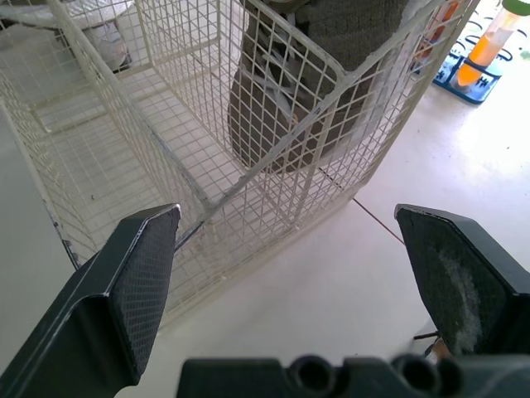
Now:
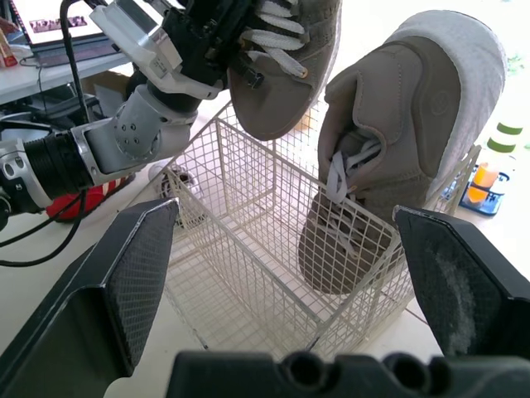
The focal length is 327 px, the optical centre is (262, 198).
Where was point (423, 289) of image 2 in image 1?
on the gripper
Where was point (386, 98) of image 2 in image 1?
out of view
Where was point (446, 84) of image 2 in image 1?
out of view
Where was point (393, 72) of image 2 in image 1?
out of view
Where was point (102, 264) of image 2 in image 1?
on the gripper
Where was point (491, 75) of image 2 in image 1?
out of view
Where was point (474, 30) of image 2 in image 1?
out of view
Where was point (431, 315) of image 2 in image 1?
on the gripper
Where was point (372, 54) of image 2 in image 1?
out of view
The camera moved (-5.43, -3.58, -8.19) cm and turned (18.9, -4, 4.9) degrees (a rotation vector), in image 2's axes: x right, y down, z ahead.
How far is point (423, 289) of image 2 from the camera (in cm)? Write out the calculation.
Match in image 1: it moves with the camera, so can't triangulate
Estimated depth ≈ 8.3 cm
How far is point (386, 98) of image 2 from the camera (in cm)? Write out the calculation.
Match in image 1: out of view, so can't triangulate
Estimated depth ≈ 18.8 cm
